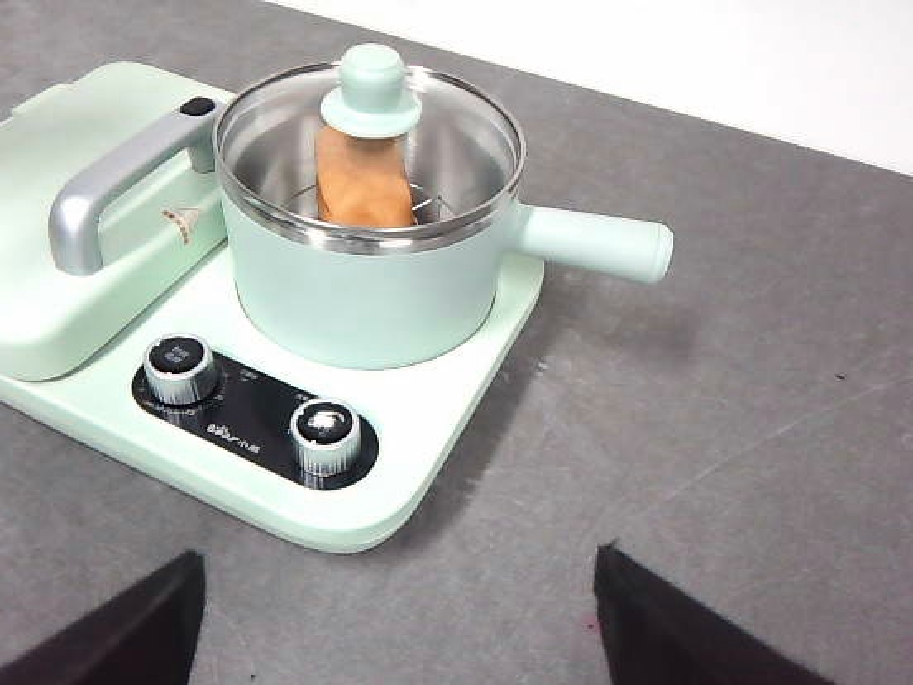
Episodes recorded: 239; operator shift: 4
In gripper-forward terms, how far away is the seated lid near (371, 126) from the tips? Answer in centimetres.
About 27.4 centimeters.
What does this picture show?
It shows a pale green countertop cooker with a lidded pot on it, standing on a grey surface.
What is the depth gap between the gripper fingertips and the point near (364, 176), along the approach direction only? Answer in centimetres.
About 28.4 centimeters.
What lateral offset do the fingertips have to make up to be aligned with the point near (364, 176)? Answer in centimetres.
Left 1.7 centimeters.
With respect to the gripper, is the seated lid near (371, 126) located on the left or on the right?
Left.
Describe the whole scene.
A mint green cooking appliance with two control knobs stands on a grey surface, with a covered section on the left and a pot on the right. The pot has a clear lid, and something orange-brown is visible through it. Two dark gripper fingers reach in from the bottom of the view.
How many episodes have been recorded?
239 episodes have been recorded.
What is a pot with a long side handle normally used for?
Cooking or heating food
